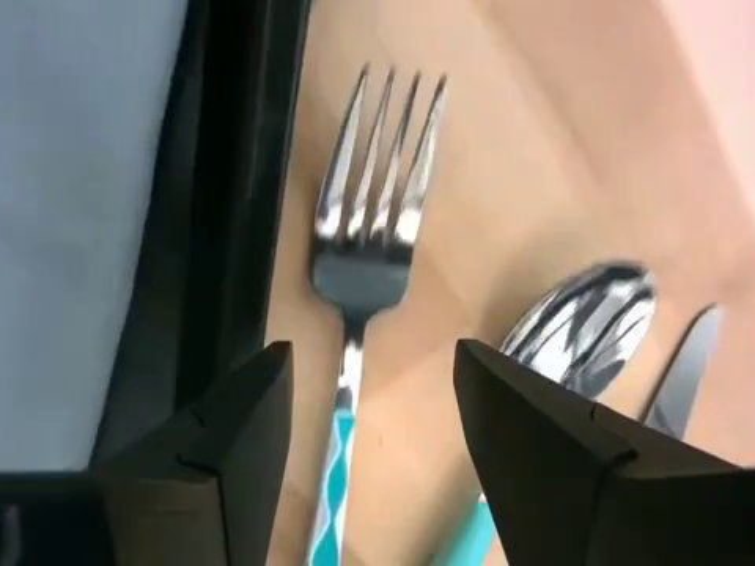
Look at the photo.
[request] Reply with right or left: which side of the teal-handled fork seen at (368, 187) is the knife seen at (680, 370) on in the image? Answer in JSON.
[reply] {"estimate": "right"}
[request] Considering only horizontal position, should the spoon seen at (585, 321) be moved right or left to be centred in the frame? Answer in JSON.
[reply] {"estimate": "left"}
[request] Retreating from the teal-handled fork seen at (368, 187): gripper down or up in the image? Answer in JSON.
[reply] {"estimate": "down"}
